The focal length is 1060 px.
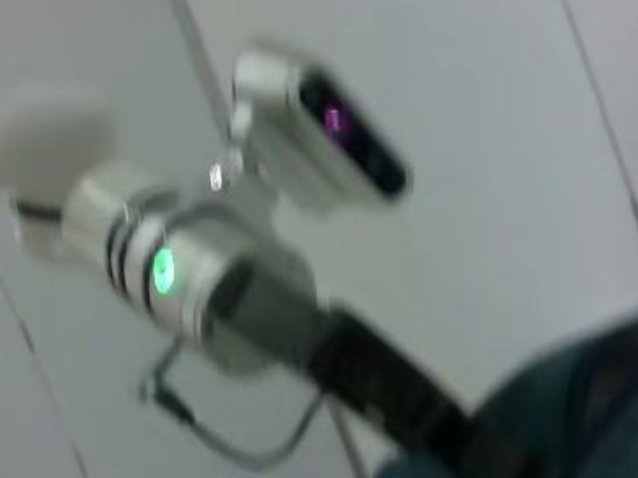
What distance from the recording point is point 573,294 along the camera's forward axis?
2.726ft

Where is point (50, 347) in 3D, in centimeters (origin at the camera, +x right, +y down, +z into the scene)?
(-38.6, 15.5, 150.9)

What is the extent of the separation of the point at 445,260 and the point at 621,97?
33.8 cm

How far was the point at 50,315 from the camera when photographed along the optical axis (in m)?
1.50

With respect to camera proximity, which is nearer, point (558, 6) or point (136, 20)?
point (558, 6)

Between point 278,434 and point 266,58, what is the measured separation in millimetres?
1238

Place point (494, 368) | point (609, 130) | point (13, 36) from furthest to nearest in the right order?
point (13, 36) → point (494, 368) → point (609, 130)

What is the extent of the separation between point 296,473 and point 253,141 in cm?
126.0

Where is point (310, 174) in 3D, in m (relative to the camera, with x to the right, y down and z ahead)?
(-0.003, -0.024, 0.405)

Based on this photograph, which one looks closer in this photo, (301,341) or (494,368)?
(301,341)

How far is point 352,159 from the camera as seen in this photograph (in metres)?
0.40

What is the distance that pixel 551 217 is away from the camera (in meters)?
0.82

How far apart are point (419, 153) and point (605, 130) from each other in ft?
0.89

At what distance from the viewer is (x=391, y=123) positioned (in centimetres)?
99.9

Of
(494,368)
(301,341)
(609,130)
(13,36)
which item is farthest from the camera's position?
(13,36)

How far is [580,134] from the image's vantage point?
29.41 inches

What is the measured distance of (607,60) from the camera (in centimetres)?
69.3

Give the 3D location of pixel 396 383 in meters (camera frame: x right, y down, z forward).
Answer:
(0.024, 0.046, 0.333)

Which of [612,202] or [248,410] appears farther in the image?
[248,410]

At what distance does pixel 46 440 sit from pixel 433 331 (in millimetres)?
706

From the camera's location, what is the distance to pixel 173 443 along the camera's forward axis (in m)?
1.56

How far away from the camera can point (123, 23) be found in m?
1.49

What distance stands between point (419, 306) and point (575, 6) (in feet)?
1.49
